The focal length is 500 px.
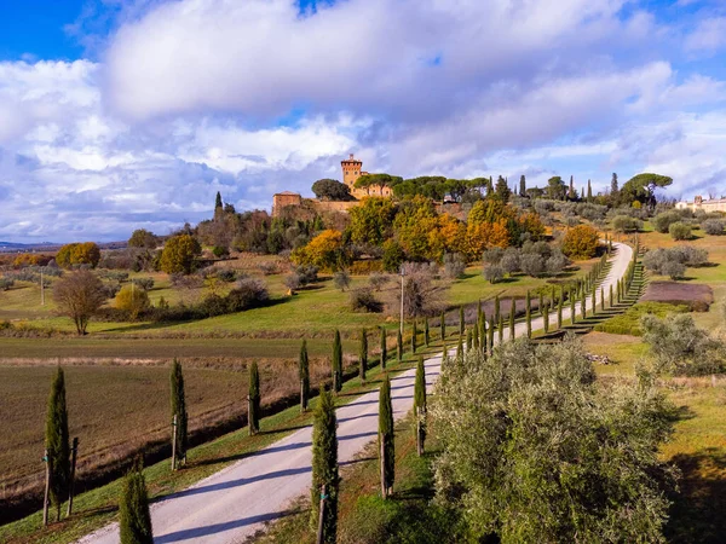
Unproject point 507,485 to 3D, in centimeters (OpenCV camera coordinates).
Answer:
(310, 458, 1069)

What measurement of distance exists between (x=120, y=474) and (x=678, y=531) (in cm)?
1745

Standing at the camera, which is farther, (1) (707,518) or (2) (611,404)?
(1) (707,518)

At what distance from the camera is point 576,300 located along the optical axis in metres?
52.6

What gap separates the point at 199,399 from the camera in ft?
87.4

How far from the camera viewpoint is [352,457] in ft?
55.6

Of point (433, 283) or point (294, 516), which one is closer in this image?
point (294, 516)

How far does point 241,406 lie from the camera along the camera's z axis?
24938 mm

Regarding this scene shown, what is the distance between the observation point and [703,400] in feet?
76.2

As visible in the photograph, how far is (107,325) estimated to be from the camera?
202 feet

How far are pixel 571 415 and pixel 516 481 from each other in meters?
1.86

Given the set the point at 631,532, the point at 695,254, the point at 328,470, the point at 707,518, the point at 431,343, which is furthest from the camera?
the point at 695,254

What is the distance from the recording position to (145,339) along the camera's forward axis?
51.6 m

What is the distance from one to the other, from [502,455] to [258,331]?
137 feet

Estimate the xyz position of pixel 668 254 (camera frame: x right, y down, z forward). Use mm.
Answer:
(41405, -2378, 67562)

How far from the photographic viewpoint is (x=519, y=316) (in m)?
50.4

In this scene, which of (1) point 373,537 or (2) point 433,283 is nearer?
(1) point 373,537

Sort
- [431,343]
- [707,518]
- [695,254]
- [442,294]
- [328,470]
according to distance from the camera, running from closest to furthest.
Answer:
[328,470], [707,518], [431,343], [442,294], [695,254]

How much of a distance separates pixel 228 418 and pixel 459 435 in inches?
569

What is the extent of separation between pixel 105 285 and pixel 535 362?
241 feet

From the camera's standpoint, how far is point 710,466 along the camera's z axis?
54.7 ft

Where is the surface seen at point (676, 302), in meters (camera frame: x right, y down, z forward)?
(29.54, 2.90, 46.91)

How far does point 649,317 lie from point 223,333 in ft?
125
